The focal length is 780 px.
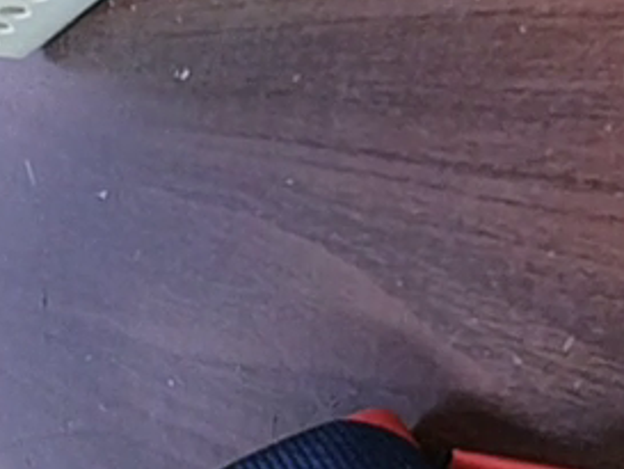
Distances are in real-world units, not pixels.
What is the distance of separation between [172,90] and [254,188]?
0.044 meters

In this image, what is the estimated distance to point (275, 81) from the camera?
0.152 metres

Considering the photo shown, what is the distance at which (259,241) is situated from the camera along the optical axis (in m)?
0.152

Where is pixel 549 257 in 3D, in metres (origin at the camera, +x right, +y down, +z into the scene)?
(0.032, 0.003, 0.102)

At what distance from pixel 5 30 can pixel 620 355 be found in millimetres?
207

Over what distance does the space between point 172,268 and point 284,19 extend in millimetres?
62

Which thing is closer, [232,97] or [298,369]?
[298,369]

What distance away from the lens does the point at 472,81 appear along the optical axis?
0.375ft

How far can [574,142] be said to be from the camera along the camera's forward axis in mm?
100

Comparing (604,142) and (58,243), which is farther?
(58,243)

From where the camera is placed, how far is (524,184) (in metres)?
0.106

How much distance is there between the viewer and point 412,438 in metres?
0.114

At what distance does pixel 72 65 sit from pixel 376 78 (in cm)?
13.8

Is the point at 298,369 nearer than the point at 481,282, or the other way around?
the point at 481,282

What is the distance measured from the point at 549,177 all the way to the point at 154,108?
0.374 ft

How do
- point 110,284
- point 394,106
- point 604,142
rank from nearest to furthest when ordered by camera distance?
point 604,142 < point 394,106 < point 110,284

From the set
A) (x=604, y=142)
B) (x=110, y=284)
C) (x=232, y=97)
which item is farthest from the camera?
(x=110, y=284)

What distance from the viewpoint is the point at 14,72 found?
0.278m

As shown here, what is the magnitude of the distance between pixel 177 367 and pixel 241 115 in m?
0.059

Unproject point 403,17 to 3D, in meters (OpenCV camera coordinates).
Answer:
(0.015, -0.036, 0.126)

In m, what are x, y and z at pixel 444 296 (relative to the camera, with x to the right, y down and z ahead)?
(0.020, 0.009, 0.116)

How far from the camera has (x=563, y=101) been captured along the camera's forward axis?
102mm

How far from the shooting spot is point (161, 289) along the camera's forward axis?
0.180 metres
